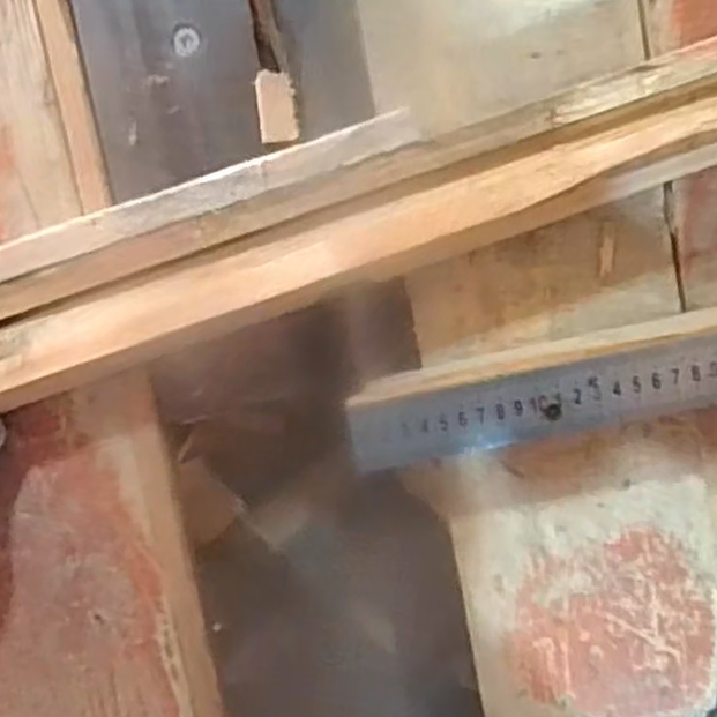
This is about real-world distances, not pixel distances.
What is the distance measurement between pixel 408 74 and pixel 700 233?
18.4cm

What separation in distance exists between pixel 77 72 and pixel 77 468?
0.22 meters

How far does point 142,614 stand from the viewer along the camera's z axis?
481 mm

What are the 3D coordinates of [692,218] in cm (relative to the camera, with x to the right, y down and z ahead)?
(18.2, -7.6, 46.6)

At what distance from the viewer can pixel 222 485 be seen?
1.27 m

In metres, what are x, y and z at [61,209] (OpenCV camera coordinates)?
(-0.168, -0.083, 0.463)

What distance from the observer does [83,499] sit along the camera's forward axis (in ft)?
1.57

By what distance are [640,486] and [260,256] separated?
250mm

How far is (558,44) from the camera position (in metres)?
0.46

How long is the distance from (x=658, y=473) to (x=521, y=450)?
8.3 centimetres

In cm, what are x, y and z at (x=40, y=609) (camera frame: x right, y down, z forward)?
(-19.0, 14.9, 48.2)

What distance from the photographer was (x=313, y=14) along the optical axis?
46.0 centimetres

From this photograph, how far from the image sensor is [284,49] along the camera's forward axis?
0.46m

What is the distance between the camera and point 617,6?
0.45 m

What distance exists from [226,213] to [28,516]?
217 mm

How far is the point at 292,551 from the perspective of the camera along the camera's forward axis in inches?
50.34

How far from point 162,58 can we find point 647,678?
44.9cm

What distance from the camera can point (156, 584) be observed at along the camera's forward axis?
479 mm
